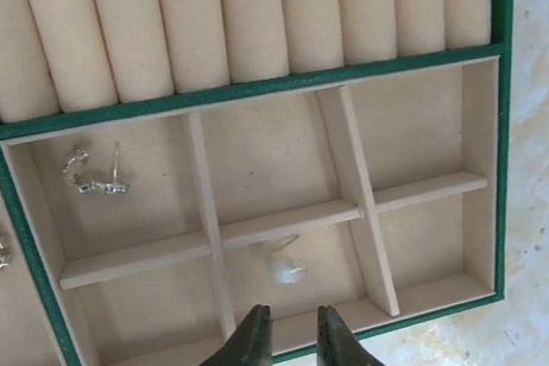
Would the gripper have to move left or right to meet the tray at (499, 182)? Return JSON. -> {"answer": "right"}
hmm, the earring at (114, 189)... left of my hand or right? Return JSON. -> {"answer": "left"}
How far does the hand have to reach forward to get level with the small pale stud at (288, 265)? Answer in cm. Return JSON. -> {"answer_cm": 3.0}
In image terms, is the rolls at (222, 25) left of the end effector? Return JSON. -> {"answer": true}
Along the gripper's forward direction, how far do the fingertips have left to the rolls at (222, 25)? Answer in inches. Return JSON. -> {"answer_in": 2.0}
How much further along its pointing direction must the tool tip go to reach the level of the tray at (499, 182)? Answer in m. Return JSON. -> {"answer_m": 0.047}
